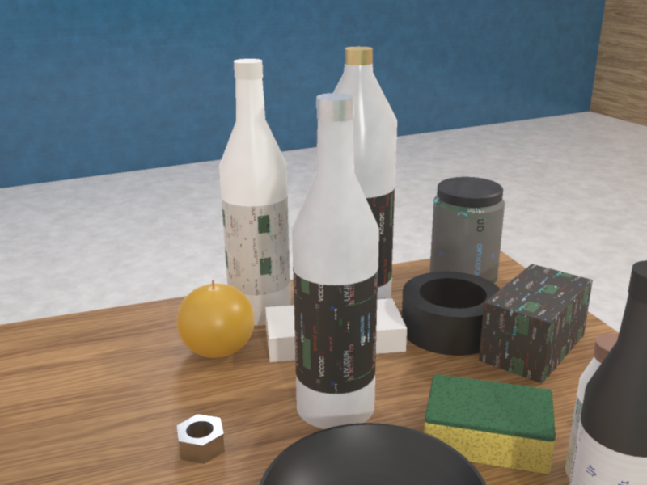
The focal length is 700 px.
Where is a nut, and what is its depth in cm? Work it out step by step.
Location: (197, 445)
Opposite edges: (198, 414), (203, 463)
Size in pixels = sqrt((203 - 198)**2 + (463 - 414)**2) = 49 px
Physical size ~ 4.6 cm
Distance from the camera = focal length * physical size / size in pixels = 700 * 4.6 / 49 = 65.7 cm
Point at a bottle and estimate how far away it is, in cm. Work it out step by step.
Location: (255, 200)
Opposite edges: (249, 59), (258, 324)
Size in pixels = sqrt((258 - 249)**2 + (324 - 59)**2) = 265 px
Physical size ~ 30.4 cm
Distance from the camera = focal length * physical size / size in pixels = 700 * 30.4 / 265 = 80.3 cm
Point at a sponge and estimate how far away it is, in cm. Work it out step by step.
Location: (493, 422)
Opposite edges: (426, 414), (555, 432)
Size in pixels = sqrt((555 - 426)**2 + (432 - 414)**2) = 130 px
Physical size ~ 10.6 cm
Distance from the camera = focal length * physical size / size in pixels = 700 * 10.6 / 130 = 57.1 cm
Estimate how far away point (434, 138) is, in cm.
425.4
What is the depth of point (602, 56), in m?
4.721
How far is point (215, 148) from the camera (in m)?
3.831
